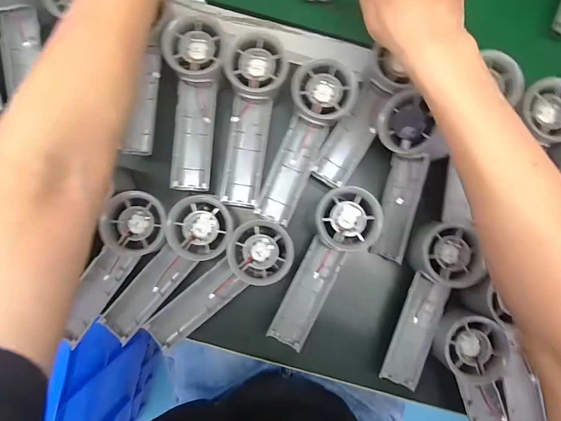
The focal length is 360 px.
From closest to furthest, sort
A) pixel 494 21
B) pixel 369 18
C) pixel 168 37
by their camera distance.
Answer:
pixel 369 18, pixel 168 37, pixel 494 21

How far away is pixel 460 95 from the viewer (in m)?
0.24

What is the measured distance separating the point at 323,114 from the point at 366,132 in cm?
5.0

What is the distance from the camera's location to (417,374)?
1.114ft

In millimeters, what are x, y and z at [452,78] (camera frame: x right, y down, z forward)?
(115, -88, 241)

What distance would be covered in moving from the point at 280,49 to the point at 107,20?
0.15 metres

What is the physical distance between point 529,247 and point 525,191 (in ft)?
0.12

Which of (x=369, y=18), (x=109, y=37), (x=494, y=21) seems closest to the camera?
(x=109, y=37)

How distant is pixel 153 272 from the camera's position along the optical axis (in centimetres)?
34.3

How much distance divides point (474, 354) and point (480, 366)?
10 mm

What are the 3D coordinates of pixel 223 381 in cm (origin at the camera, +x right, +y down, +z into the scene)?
(-8.1, 24.5, 52.1)

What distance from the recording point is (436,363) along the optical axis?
0.34 metres

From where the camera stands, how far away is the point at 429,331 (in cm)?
34.3

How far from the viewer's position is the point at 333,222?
1.093ft

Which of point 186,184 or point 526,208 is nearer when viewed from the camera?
point 526,208

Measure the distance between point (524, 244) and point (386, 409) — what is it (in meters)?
0.38

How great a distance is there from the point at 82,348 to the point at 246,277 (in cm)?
34.9

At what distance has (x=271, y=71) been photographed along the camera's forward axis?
339 mm

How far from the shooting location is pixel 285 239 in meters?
0.33

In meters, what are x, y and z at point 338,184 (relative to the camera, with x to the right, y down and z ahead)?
(0.056, -0.025, 0.348)

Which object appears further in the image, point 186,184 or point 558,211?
point 186,184

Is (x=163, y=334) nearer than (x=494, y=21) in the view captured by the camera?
Yes

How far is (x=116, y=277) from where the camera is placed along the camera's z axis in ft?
1.13
